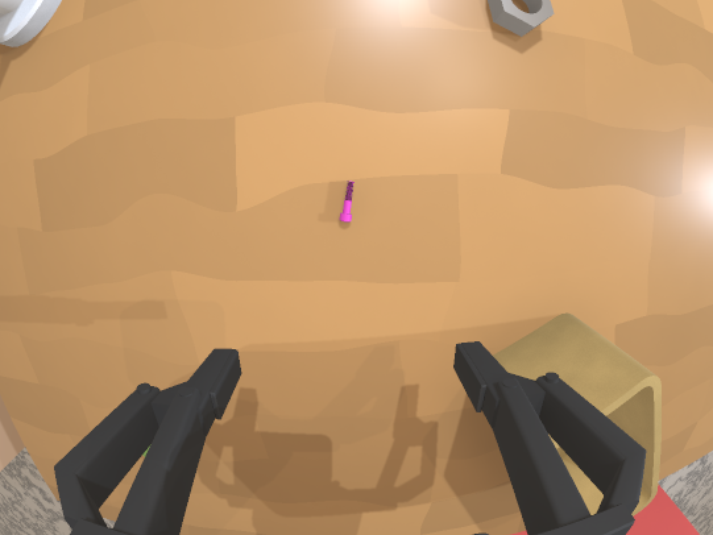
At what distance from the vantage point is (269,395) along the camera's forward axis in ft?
0.70

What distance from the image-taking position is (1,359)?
0.701 ft

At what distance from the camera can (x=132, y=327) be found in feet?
0.67

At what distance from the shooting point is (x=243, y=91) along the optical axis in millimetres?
170

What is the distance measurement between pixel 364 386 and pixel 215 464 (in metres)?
0.14

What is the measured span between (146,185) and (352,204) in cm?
11.9

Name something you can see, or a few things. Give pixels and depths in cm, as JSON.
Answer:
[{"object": "bolt", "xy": [347, 204], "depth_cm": 18.1}]

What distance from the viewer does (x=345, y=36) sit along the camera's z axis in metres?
0.16

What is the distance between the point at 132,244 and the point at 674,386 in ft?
1.44

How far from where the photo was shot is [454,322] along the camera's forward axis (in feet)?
0.67

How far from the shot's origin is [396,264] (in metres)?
0.19

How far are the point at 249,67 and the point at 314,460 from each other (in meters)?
0.25

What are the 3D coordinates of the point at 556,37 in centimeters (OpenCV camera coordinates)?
(12.0, -13.4, 16.2)

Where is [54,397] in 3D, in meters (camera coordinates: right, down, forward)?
(-0.255, 0.115, 0.221)

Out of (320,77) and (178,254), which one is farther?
(178,254)

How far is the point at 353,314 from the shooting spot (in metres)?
0.20
